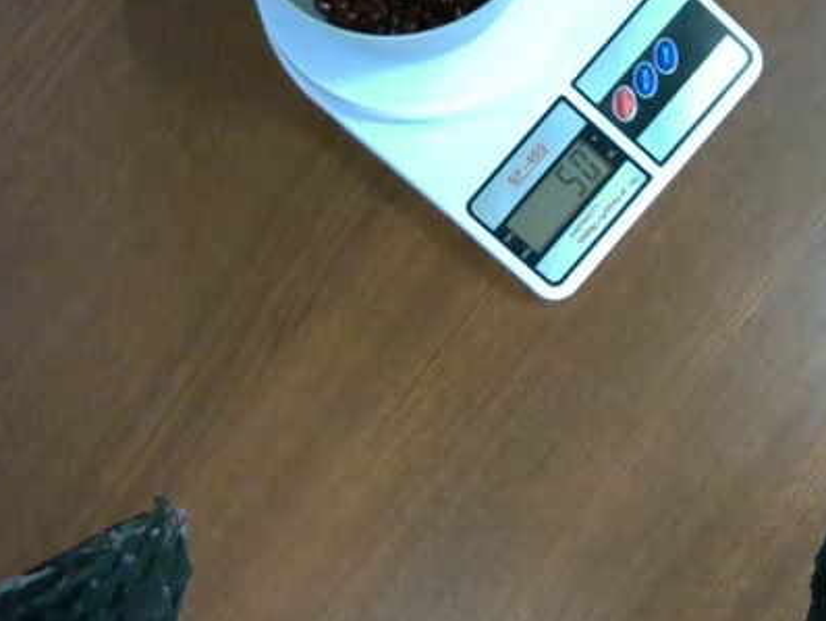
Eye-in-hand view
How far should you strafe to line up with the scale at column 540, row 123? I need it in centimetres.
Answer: 1.3 right
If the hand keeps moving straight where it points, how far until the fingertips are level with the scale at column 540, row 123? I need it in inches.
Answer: 9.4
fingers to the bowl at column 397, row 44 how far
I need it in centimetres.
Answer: 21.2
